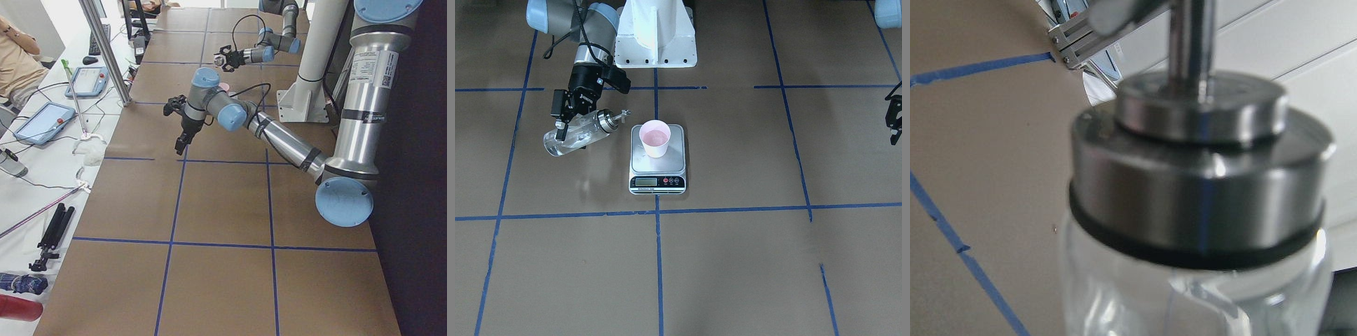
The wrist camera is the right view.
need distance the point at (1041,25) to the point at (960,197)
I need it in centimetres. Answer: 38.5 centimetres
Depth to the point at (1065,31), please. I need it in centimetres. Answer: 58.9 centimetres
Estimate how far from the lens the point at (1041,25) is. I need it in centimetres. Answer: 60.5 centimetres
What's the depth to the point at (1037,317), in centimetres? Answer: 32.5 centimetres
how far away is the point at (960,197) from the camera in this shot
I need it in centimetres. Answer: 30.6 centimetres
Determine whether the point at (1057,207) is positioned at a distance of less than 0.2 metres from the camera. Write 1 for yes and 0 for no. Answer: 0
